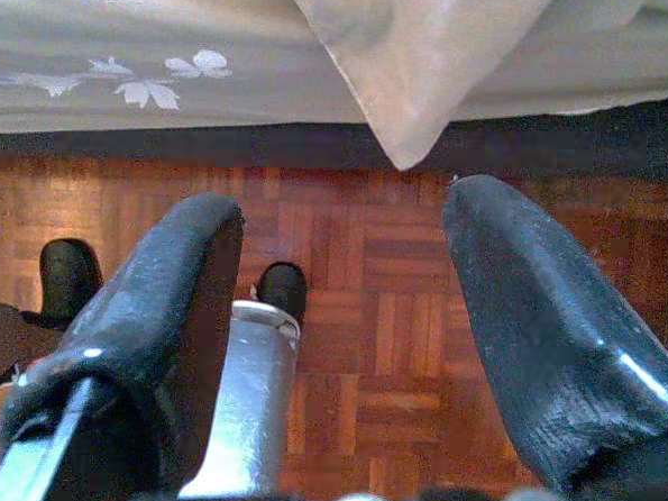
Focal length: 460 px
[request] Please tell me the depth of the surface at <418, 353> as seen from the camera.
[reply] about 0.702 m
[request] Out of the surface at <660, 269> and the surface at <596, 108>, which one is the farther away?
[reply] the surface at <660, 269>
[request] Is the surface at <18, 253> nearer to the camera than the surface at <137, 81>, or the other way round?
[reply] the surface at <137, 81>
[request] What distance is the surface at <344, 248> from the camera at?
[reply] about 0.684 m
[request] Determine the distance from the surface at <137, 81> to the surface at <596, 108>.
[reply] about 0.361 m
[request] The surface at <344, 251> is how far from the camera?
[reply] about 0.684 m
